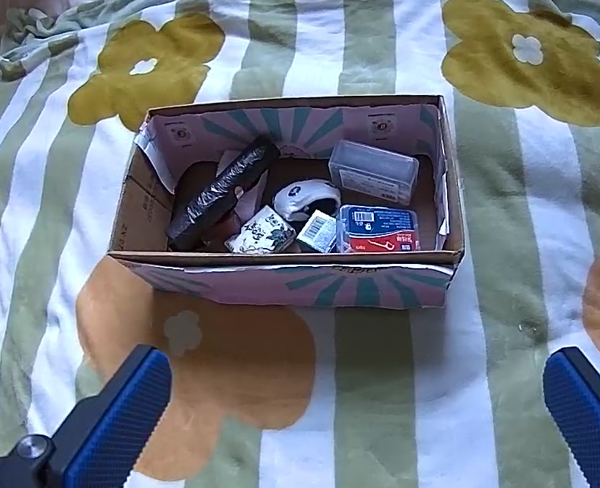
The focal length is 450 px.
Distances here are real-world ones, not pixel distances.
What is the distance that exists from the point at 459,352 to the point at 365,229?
0.146 metres

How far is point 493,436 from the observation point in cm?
34.2

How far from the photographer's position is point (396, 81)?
51.7 cm

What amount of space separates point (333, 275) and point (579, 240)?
0.268m

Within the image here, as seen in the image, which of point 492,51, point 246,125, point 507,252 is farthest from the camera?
point 492,51

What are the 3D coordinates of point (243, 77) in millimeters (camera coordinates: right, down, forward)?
(-79, -219, 559)

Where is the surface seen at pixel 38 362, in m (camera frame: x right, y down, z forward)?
(-0.305, 0.137, 0.436)

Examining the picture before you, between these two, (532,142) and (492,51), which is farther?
(492,51)

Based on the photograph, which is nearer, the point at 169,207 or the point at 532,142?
the point at 532,142

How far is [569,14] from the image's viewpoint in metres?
0.523

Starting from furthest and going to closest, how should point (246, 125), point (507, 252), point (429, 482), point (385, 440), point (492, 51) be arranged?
1. point (492, 51)
2. point (246, 125)
3. point (507, 252)
4. point (385, 440)
5. point (429, 482)

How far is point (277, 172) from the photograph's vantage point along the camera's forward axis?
504 mm

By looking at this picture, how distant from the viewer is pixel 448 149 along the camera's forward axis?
0.372m

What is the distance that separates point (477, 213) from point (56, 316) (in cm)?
49.1

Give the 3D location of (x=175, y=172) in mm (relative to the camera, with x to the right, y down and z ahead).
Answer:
(-148, -83, 506)

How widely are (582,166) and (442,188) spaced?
183mm

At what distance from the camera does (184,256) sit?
0.377m

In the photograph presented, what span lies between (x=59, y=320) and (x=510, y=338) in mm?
492

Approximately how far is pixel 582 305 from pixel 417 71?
0.348m

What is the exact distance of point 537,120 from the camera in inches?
17.63

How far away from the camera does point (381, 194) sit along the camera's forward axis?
0.456 metres

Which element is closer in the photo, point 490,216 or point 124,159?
point 490,216

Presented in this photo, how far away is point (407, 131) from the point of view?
0.443m
